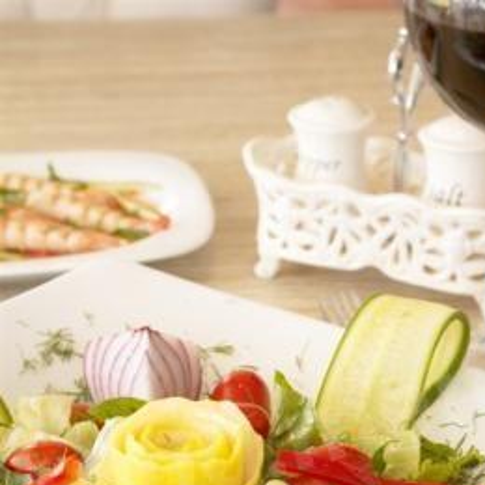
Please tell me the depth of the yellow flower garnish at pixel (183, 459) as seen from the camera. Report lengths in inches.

30.3 inches.

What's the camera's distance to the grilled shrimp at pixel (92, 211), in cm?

118.3 centimeters.

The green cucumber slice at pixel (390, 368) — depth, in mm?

899 millimeters.

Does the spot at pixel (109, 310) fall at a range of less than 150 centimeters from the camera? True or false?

True.

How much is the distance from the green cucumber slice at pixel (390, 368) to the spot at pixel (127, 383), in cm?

10.4 centimeters.

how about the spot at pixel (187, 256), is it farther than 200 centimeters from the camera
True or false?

False.

